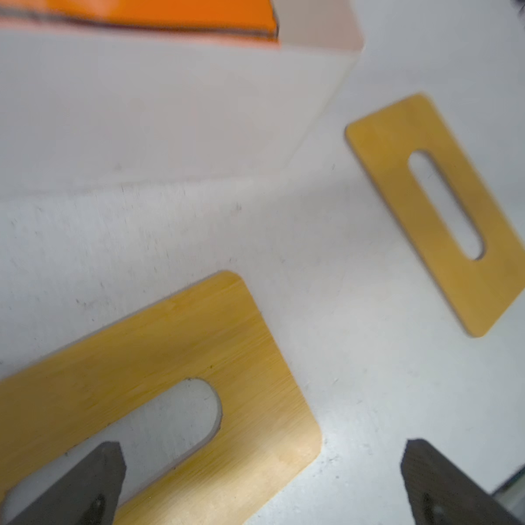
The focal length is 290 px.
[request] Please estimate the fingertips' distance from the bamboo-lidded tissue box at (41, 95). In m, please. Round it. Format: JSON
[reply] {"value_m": 0.15}
